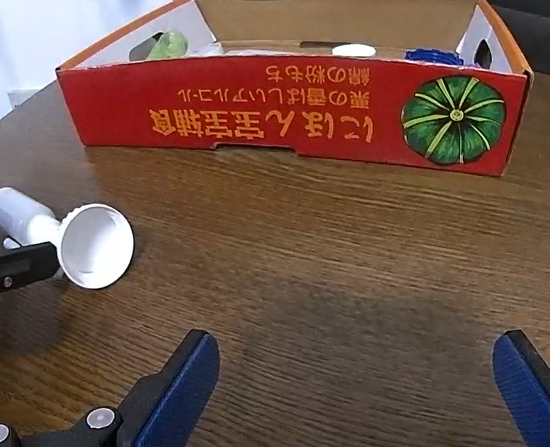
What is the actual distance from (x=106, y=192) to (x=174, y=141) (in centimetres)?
5.9

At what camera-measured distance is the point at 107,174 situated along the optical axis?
0.894 feet

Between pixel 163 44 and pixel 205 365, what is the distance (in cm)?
32.1

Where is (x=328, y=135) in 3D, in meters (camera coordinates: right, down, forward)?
(0.031, -0.052, 0.235)

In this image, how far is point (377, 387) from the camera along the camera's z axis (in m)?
0.138

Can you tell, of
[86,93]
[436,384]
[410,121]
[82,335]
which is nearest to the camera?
[436,384]

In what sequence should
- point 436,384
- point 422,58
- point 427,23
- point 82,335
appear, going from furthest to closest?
point 427,23 → point 422,58 → point 82,335 → point 436,384

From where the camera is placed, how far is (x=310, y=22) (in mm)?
397

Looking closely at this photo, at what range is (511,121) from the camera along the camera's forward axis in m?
0.188

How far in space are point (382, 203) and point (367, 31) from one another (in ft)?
0.845

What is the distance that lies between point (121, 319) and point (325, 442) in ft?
0.351

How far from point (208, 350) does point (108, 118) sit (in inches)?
9.03

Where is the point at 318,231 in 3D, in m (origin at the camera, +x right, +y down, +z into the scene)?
(0.022, 0.004, 0.203)

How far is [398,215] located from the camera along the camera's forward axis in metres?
0.204

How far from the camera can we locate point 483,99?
0.185m

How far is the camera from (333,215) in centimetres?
21.1

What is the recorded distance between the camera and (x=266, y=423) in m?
0.135

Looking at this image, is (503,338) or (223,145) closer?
(503,338)

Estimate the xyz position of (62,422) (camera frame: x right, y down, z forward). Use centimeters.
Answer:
(-9.5, 8.2, 14.1)

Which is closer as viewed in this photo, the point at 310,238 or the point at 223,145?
the point at 310,238

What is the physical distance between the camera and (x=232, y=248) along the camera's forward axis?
7.96 inches

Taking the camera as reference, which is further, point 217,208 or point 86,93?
point 86,93
